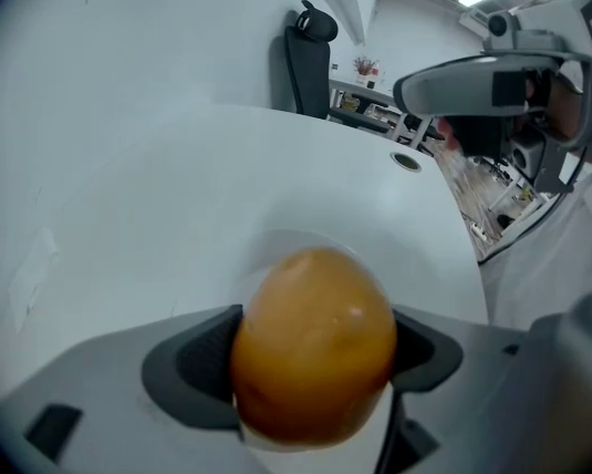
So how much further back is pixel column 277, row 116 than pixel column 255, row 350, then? about 24.3cm
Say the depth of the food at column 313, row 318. about 6.4cm
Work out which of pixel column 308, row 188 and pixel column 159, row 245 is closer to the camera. pixel column 159, row 245
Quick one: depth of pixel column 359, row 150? about 26.3cm
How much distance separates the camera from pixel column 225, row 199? about 17.0cm
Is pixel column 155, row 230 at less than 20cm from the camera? yes
